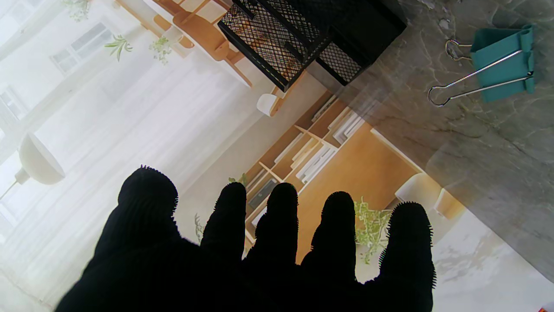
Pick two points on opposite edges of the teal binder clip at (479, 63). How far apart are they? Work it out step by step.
Real span ≈ 4.8 cm
Edges: (477, 31), (483, 100)
Apparent span = √((483 − 477)² + (100 − 31)²) = 69 px
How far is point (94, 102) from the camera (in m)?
0.53
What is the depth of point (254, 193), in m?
0.50
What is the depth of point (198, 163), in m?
0.50
